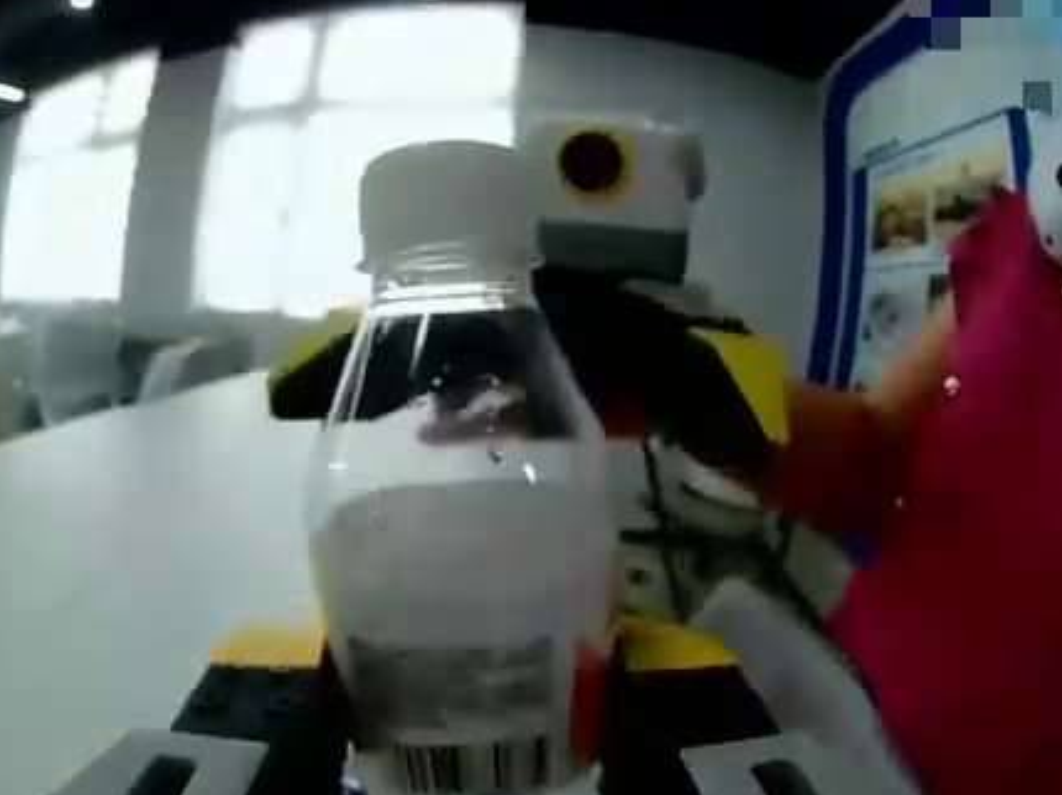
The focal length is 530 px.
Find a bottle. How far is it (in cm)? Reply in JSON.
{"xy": [460, 522], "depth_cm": 7.1}
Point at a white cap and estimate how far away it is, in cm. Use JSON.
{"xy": [438, 191], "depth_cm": 8.5}
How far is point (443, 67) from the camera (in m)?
2.31
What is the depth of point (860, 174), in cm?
170.8
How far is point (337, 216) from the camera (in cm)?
253.5
